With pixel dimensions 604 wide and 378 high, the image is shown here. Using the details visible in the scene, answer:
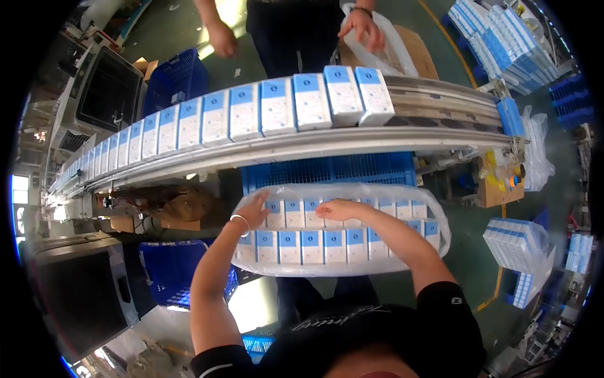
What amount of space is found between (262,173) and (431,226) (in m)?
0.693

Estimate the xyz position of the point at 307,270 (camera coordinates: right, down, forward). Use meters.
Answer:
(-0.004, 0.219, 0.502)

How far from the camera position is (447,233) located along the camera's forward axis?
0.498 meters

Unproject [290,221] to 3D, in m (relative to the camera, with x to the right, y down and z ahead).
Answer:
(-0.060, 0.101, 0.637)

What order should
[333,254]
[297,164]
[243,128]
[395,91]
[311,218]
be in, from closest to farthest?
[243,128], [395,91], [333,254], [311,218], [297,164]

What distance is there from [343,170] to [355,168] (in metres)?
0.054

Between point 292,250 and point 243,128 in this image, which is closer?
point 243,128

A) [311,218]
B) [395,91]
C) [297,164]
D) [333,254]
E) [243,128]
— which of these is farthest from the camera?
[297,164]

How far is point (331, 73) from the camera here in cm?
36.0

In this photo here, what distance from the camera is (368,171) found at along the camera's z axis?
2.712 ft

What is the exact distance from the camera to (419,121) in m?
0.448

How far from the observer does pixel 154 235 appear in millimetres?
1274

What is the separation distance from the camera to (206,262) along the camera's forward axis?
35.9 centimetres

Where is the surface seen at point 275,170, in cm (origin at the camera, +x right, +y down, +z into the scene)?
(-14.1, -8.6, 81.9)

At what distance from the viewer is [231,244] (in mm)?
434

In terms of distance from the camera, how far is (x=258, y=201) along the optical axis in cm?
57.1

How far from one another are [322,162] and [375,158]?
9.41 inches

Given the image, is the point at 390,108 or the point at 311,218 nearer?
the point at 390,108

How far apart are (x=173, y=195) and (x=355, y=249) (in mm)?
801

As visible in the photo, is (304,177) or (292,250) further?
(304,177)

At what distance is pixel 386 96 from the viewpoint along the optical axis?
357mm

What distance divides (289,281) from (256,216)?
384 millimetres

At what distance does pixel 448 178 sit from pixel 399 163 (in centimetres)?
83.0
